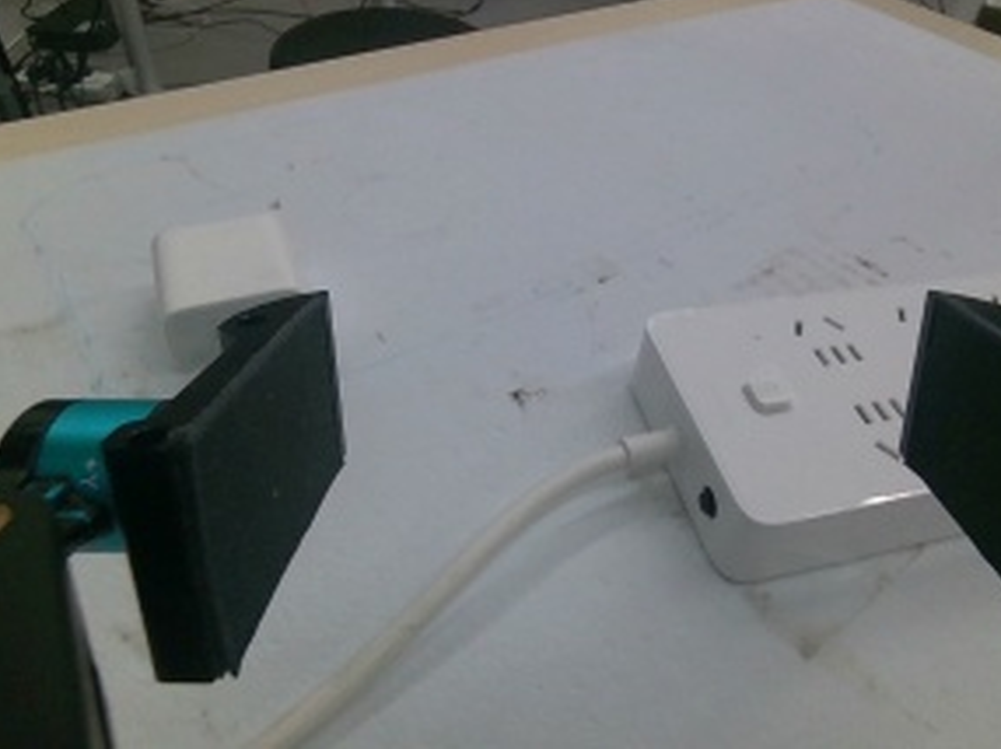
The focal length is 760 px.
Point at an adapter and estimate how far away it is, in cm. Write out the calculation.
Pixel: (225, 271)
Edges: (162, 304), (294, 271)
Span in the image = √((294 - 162)² + (304 - 271)²) = 136 px
True span ≈ 4.3 cm
Depth = focal length × true span / span in the image = 760 × 4.3 / 136 = 24.0 cm
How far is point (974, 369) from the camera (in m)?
0.090
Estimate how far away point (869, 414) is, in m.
0.232
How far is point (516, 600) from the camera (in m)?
0.209
